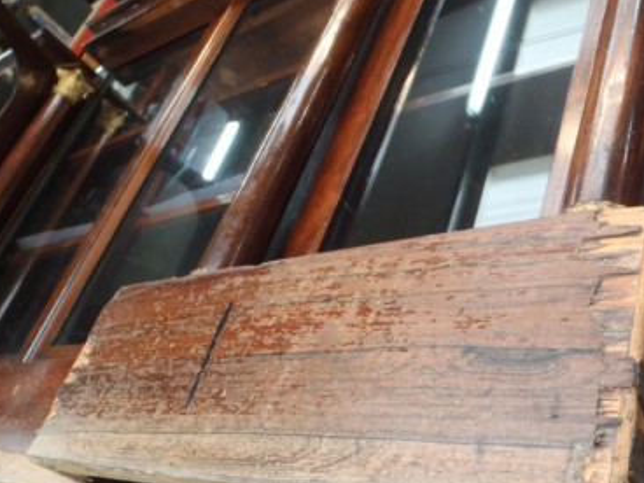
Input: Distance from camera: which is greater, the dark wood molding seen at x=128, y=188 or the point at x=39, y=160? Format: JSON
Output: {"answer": "point at x=39, y=160"}
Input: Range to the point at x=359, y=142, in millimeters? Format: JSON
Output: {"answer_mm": 559}
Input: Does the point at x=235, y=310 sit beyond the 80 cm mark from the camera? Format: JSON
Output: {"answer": false}
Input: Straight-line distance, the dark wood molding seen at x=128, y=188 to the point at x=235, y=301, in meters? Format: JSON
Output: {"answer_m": 0.467}
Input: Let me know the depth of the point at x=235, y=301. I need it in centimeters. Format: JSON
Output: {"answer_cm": 42.1}
